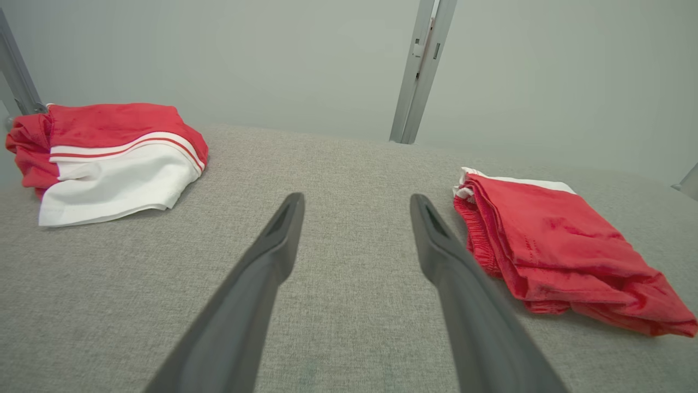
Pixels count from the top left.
Measured point to point, the garment at pixel (556, 246) and the spot at pixel (493, 174) are 19.4 centimeters apart.
Measured point to point, the spot at pixel (100, 112) and the spot at pixel (150, 320) are 24.4 centimeters apart.
Measured point to point, the spot at pixel (414, 380) and the spot at pixel (455, 139) are 70.5 centimeters apart.
